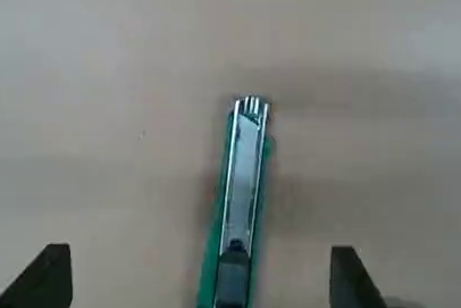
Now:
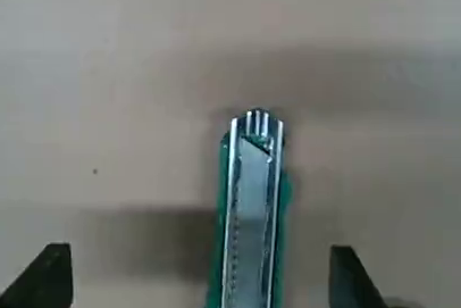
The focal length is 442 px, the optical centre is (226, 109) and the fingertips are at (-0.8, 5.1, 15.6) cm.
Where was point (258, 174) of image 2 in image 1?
[250, 140]
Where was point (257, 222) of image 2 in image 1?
[247, 178]
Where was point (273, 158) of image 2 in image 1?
[260, 128]
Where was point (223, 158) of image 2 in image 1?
[228, 130]
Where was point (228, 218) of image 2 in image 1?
[229, 177]
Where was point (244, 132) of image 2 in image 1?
[243, 111]
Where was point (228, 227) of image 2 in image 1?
[229, 184]
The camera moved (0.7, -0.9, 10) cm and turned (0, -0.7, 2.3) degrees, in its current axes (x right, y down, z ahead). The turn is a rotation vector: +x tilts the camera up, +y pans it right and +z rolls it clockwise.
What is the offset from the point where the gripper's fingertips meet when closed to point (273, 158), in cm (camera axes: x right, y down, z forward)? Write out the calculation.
In image 1: (260, 128)
Lens distortion: small
Corrected for the turn = (260, 128) rotated by (0, 0.7, -2.3) degrees = (266, 127)
Parallax in y = 127 - 158 = -31 px
Pixels from centre = 127 - 109 = 18 px
Depth = (focal length · move down - pixels from centre · move ahead) / parallax = (442 · (-0.9) - 18 · 10) / (-31) = (-397.8 - 180) / (-31) = -577.8 / (-31) = 18.6 cm
Right of the camera = (x - centre x) · depth / focal length = (273 - 226) · 18.6 / 442 = 2.0 cm
Down from the camera = (y - centre y) · depth / focal length = (158 - 109) · 18.6 / 442 = 2.1 cm
Offset = (right, down, depth) - fingertips = (2.0, 2.1, 18.6) - (-0.8, 5.1, 15.6) = (2.8, -3.0, 3.0) cm
Between the fingers? no
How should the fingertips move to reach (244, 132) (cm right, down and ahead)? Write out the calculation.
In image 1: (243, 111)
Lens distortion: small
Corrected for the turn = (243, 111) rotated by (0, 0.7, -2.3) degrees = (248, 110)
Parallax in y = 110 - 132 = -22 px
Pixels from centre = 110 - 109 = 1 px
Depth = (focal length · move down - pixels from centre · move ahead) / parallax = (442 · (-0.9) - 1 · 10) / (-22) = (-397.8 - 10) / (-22) = -407.8 / (-22) = 18.5 cm
Right of the camera = (x - centre x) · depth / focal length = (244 - 226) · 18.5 / 442 = 0.8 cm
Down from the camera = (y - centre y) · depth / focal length = (132 - 109) · 18.5 / 442 = 1.0 cm
Offset = (right, down, depth) - fingertips = (0.8, 1.0, 18.5) - (-0.8, 5.1, 15.6) = (1.6, -4.1, 2.9) cm
Between the fingers? no
